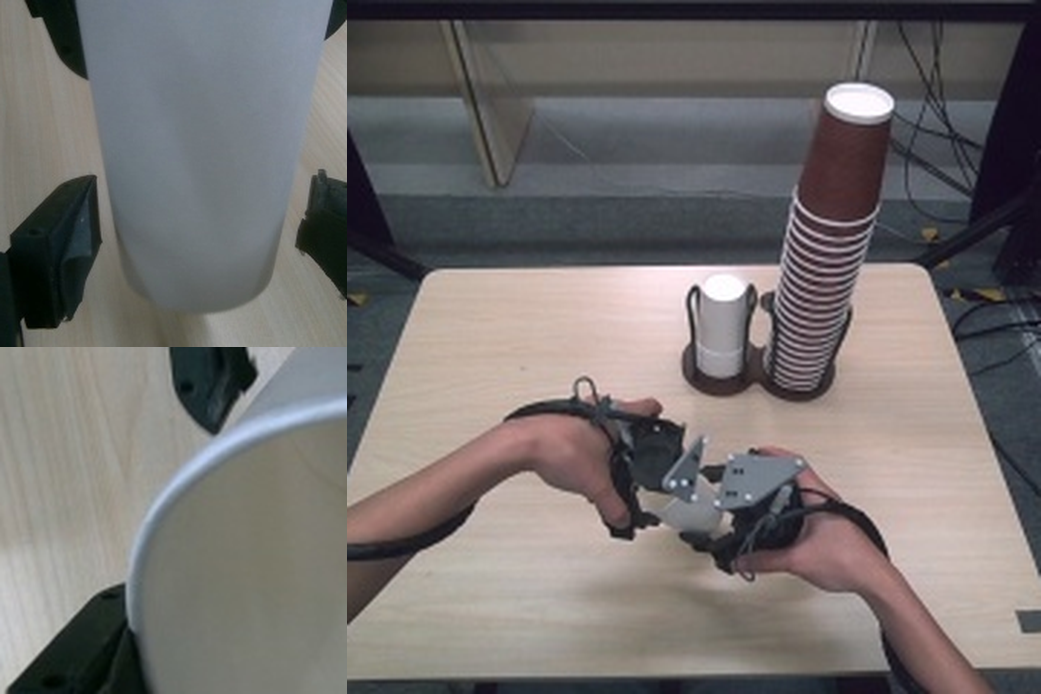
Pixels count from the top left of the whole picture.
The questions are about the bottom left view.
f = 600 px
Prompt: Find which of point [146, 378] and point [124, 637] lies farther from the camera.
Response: Point [146, 378]

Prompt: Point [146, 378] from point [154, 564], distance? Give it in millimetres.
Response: Around 166 millimetres

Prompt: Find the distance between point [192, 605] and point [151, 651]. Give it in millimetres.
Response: Around 11 millimetres

